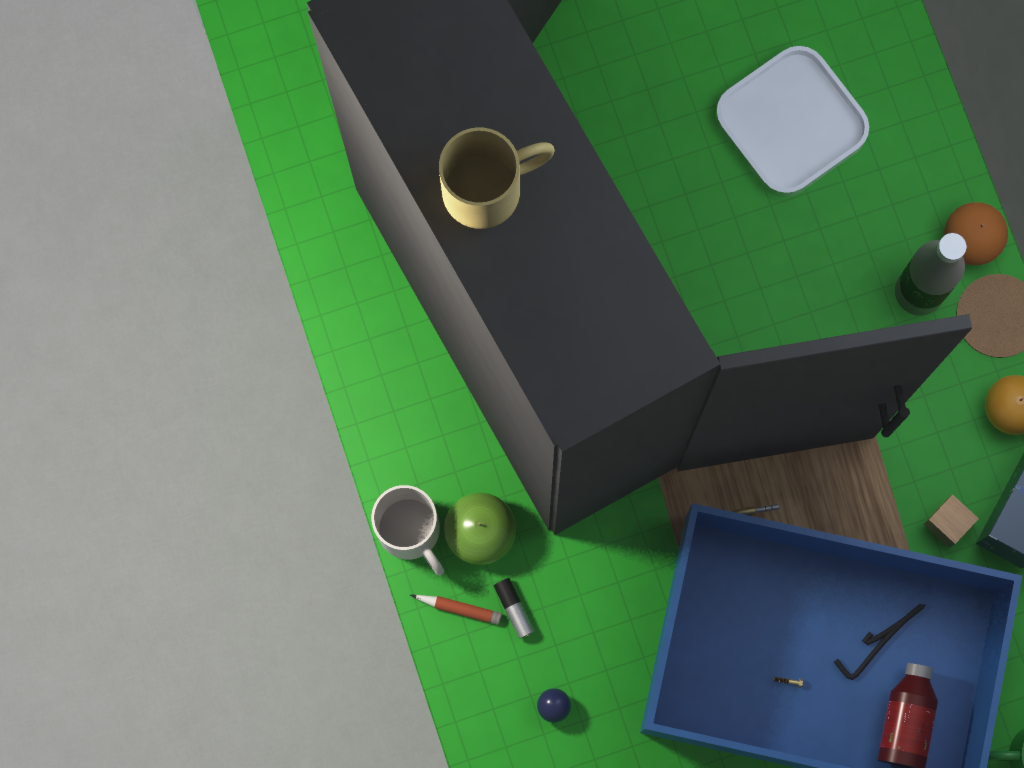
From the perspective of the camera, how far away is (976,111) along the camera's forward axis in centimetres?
349.9

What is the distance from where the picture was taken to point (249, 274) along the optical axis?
371.8 cm

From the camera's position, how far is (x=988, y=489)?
286.3 centimetres

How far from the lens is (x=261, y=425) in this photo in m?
3.676

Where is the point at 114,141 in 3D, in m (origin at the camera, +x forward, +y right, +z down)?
(3.757, -0.619, -0.377)

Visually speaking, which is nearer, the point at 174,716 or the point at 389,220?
the point at 389,220

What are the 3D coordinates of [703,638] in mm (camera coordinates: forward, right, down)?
(2830, 225, 298)

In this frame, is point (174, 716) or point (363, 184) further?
point (174, 716)

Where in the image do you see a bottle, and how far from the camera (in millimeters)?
[909,719], 2757 millimeters

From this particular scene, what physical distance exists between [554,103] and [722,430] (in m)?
0.490

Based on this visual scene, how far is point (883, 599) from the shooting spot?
9.307ft

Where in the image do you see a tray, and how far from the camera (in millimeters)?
(792, 121), 2942 millimeters

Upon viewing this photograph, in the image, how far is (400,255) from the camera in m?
2.803

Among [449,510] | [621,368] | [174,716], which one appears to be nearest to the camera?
[621,368]

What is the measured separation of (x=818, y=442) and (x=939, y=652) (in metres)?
0.284

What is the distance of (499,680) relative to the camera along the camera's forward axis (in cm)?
282.6

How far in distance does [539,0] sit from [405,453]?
0.558 m

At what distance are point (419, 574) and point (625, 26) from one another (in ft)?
2.360

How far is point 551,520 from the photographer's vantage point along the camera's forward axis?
277.2 centimetres
